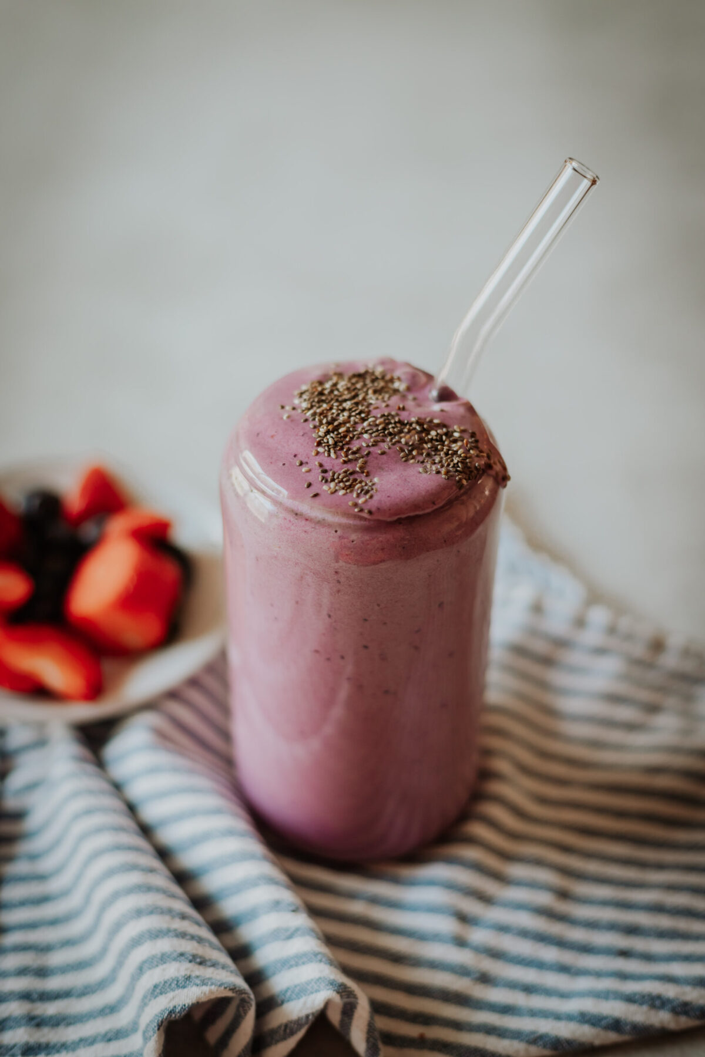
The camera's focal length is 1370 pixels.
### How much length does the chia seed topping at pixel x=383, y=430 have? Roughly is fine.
6 centimeters.

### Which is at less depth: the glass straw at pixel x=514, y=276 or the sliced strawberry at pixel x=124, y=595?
The glass straw.

